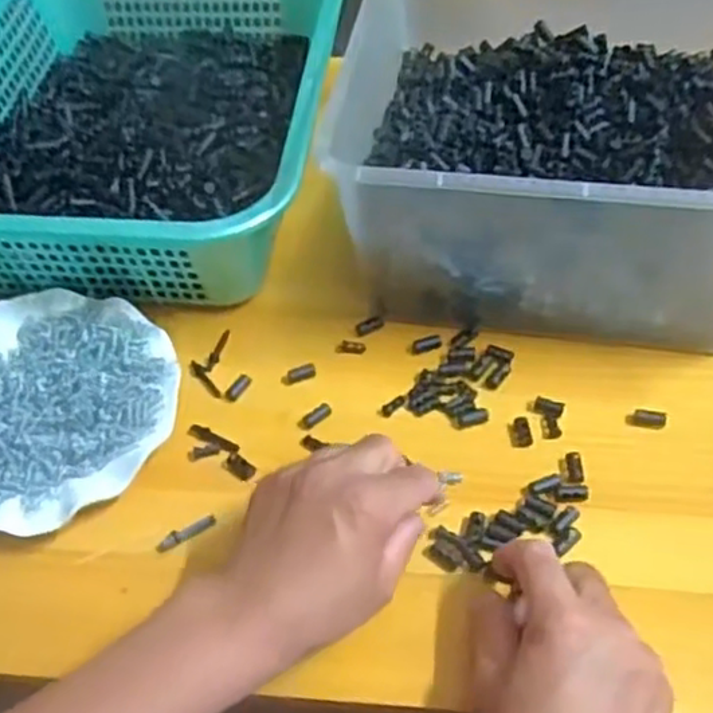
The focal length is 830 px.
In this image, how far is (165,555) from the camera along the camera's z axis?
18.61 inches

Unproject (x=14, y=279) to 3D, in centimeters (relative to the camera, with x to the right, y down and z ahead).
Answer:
(-24.0, -5.2, 57.8)

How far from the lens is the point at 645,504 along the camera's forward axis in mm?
491

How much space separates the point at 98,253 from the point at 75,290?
0.129 ft

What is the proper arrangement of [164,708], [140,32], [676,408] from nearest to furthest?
[164,708], [676,408], [140,32]

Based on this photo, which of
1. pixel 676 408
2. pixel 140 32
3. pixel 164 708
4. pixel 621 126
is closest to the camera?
pixel 164 708

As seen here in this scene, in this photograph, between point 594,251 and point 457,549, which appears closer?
point 457,549

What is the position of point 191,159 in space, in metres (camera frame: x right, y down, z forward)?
(-0.120, -0.140, 0.609)

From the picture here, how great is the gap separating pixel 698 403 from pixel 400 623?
24.1 centimetres

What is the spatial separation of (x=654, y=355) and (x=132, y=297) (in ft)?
1.172

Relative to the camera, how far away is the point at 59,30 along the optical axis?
78.1cm

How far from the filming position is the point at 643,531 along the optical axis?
482 mm

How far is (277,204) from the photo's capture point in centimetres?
51.5

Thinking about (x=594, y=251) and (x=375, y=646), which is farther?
(x=594, y=251)

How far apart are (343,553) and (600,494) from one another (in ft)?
0.620

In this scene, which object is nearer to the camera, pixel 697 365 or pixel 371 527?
pixel 371 527

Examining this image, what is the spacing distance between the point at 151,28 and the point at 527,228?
437mm

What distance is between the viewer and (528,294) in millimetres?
541

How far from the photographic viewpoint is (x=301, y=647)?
373 millimetres

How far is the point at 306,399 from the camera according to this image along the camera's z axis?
54.0cm

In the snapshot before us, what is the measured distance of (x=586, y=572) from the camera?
0.407m

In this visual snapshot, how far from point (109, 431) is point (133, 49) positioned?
0.434 meters

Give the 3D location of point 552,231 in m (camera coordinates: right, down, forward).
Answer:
(0.130, -0.081, 0.568)
